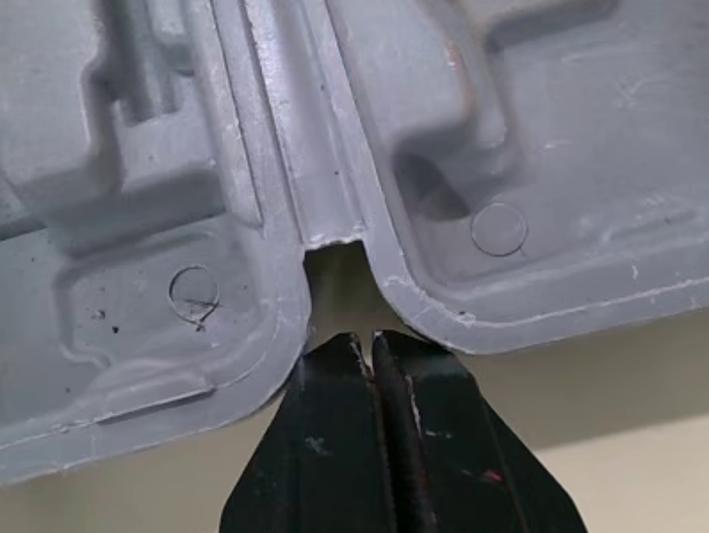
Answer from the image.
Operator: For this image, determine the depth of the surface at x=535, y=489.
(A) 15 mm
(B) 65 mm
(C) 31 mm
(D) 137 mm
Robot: B
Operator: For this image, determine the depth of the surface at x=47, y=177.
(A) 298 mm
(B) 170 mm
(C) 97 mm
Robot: C
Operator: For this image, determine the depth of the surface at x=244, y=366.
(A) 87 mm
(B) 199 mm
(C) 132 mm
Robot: A
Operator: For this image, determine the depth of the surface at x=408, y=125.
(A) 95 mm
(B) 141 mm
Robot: A
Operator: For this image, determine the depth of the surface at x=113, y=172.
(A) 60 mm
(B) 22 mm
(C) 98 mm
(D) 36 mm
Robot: C
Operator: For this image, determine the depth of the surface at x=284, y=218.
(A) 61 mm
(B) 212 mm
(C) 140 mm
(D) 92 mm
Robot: D
